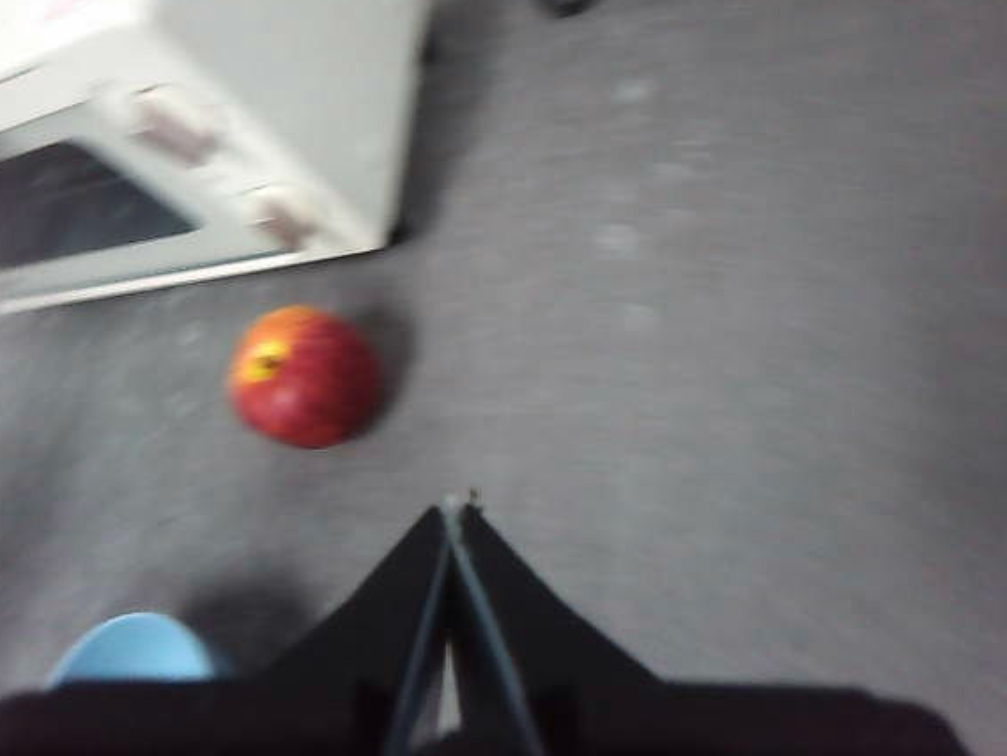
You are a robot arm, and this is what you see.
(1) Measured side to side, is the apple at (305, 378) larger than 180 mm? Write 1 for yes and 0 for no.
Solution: 0
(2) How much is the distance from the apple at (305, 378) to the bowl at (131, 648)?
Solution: Close to 0.166 m.
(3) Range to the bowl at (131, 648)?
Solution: I'd estimate 0.407 m.
